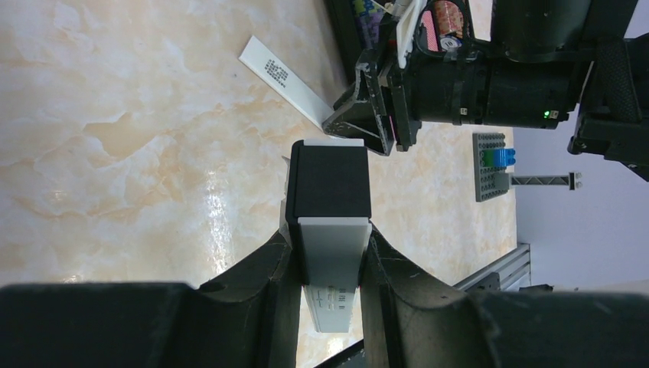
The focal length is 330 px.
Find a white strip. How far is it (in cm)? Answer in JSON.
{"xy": [258, 57], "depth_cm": 30.4}
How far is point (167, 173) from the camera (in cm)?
25.4
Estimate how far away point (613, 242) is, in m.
0.69
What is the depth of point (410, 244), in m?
0.47
